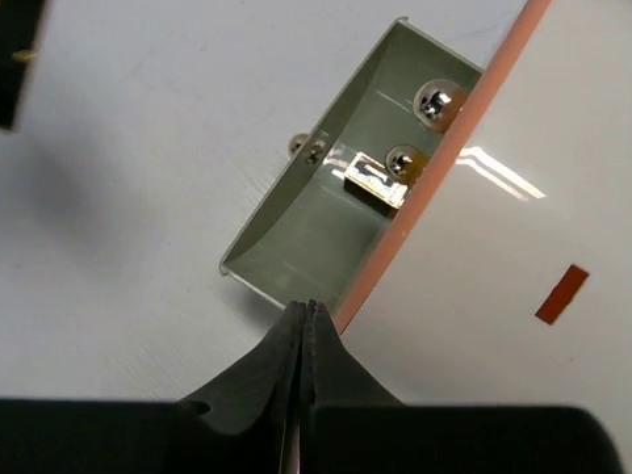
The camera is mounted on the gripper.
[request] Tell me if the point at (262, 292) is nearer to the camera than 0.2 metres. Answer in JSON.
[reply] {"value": false}
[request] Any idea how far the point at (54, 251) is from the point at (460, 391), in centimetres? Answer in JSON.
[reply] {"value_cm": 35.0}
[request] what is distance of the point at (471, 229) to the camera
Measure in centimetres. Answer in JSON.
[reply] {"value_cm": 17.9}
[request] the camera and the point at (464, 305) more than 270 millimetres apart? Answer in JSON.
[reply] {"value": false}
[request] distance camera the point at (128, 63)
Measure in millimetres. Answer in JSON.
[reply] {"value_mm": 464}
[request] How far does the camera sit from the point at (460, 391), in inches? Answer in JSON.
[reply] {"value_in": 8.2}
